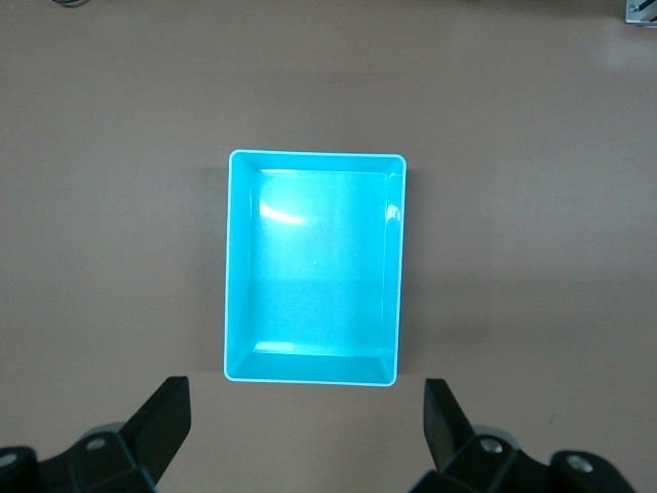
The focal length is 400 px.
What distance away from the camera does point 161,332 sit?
65.1cm

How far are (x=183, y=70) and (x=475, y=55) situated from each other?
470 mm

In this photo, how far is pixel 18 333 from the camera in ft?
2.132

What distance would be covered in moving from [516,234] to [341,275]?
0.963 ft

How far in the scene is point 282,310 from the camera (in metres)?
0.650

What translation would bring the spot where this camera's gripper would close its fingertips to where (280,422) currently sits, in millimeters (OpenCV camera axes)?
(-74, 222, 493)

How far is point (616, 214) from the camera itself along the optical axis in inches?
25.36

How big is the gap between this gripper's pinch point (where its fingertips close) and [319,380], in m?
0.415

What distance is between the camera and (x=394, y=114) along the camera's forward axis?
2.090 ft

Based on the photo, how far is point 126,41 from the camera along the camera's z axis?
0.631 metres

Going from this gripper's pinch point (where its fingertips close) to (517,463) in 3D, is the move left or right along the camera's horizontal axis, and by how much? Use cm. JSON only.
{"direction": "right", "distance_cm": 5.8}

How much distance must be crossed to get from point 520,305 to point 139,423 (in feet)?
2.129

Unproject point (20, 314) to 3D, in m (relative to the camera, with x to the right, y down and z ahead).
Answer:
(-0.513, 0.105, 0.649)

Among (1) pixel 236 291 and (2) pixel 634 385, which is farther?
(2) pixel 634 385

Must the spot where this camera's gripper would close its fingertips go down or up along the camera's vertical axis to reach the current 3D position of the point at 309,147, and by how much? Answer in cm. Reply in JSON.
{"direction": "up", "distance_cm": 22.8}

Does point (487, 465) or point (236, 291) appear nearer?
point (487, 465)

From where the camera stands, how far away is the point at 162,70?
2.078 ft

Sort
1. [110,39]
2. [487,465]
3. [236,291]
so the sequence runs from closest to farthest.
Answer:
[487,465] → [236,291] → [110,39]

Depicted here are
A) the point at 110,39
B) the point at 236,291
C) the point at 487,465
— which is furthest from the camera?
the point at 110,39

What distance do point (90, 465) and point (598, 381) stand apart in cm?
77.0

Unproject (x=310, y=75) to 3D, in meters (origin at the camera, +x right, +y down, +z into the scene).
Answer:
(-0.034, -0.281, 0.634)

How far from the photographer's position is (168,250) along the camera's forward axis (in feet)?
2.117

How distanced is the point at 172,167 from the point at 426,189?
411 millimetres

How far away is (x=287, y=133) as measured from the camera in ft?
2.093

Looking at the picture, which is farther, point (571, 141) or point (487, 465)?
point (571, 141)

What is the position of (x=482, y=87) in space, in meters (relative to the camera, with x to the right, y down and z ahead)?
(0.243, -0.262, 0.636)

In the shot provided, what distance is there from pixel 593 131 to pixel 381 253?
396 millimetres
